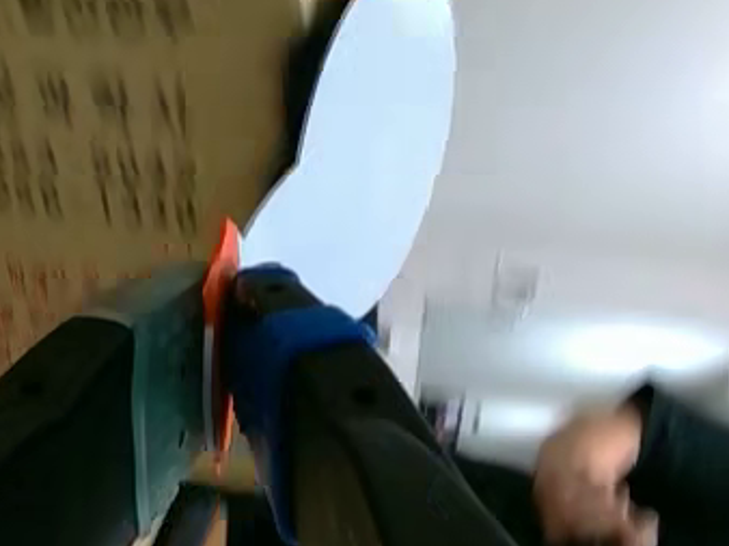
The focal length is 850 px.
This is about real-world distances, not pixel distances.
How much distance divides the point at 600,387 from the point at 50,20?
97.30 inches

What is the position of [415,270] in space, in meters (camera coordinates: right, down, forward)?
(0.149, -0.007, 2.586)

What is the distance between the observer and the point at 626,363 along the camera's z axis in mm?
2469

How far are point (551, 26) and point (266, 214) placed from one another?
5.120ft

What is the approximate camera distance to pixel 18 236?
153 millimetres

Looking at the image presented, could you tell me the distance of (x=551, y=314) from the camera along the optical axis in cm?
252.3

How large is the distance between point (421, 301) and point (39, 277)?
2.420m

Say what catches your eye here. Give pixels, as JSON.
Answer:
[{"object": "white paddle", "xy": [365, 128]}]

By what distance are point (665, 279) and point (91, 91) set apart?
2.535 m

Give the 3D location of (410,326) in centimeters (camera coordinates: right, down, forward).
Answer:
(13.4, 16.0, 253.6)

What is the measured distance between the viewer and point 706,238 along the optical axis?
7.758 feet

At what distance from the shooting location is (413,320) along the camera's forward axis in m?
2.541

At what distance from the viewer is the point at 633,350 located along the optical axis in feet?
8.117

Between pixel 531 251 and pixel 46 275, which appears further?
pixel 531 251

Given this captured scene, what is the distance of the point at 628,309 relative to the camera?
2.495 m

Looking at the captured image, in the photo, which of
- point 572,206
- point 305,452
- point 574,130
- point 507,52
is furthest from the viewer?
point 572,206

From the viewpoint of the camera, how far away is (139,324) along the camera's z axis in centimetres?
9.3

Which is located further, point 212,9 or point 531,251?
point 531,251
